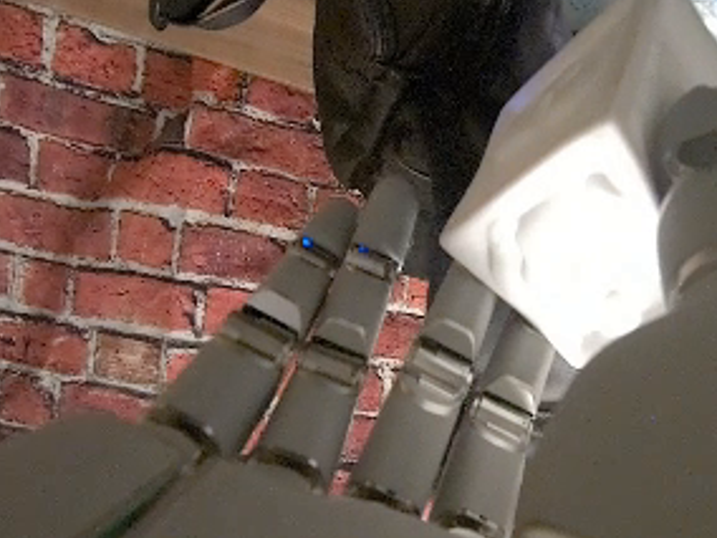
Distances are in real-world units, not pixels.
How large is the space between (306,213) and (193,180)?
137mm

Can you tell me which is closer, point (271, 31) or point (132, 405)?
point (271, 31)

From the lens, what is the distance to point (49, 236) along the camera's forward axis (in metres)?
0.822

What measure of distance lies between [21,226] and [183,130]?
0.252 meters

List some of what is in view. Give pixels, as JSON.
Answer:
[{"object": "small white block", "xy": [604, 193]}]

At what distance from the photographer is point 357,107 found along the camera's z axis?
0.341 metres

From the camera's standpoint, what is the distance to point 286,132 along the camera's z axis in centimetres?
78.3

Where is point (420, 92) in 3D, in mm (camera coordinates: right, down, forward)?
(32, -78, 287)

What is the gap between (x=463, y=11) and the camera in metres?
0.234

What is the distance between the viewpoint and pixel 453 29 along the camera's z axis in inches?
9.61

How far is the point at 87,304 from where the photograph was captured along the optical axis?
2.568 ft

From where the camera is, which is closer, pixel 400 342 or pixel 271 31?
pixel 271 31

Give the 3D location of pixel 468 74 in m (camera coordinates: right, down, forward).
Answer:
(0.051, -0.080, 0.264)

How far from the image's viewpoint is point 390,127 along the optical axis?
1.051ft

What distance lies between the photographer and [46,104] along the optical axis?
2.678 ft

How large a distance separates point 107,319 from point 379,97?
57.5 cm

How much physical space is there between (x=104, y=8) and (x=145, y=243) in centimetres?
24.2
